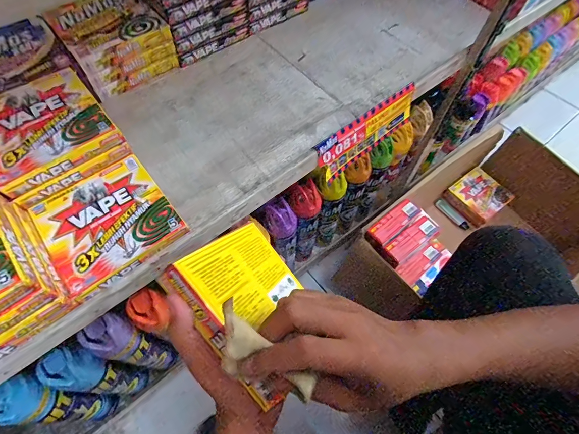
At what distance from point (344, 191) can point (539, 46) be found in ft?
3.024

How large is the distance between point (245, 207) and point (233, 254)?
112mm

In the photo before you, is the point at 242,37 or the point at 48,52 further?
the point at 242,37

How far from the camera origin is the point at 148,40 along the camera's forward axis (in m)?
0.472

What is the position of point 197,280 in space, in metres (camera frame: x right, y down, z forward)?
(-0.072, 0.050, 0.255)

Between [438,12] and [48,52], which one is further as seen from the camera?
[438,12]

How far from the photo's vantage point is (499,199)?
946 mm

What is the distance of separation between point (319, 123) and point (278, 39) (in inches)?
8.04

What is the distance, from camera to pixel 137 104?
0.500m

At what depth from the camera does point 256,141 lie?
46.7cm

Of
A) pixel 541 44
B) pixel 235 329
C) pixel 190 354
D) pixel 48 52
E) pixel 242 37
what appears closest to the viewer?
pixel 235 329

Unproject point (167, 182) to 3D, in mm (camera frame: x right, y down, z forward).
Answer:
(-160, -44, 431)

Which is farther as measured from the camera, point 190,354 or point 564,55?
point 564,55

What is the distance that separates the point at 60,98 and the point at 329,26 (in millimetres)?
468

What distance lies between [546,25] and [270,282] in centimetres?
133.2

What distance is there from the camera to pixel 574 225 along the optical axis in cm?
93.2

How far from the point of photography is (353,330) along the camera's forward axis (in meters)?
0.223

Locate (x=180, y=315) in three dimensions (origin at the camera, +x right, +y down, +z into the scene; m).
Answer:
(-0.083, 0.075, 0.249)

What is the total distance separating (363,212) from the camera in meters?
0.844

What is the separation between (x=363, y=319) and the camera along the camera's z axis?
0.235 meters

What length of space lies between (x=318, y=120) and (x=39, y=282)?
38.8 cm

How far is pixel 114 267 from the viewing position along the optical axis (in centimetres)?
34.8

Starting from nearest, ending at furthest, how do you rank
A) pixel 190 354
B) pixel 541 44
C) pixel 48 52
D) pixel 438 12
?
pixel 190 354 → pixel 48 52 → pixel 438 12 → pixel 541 44
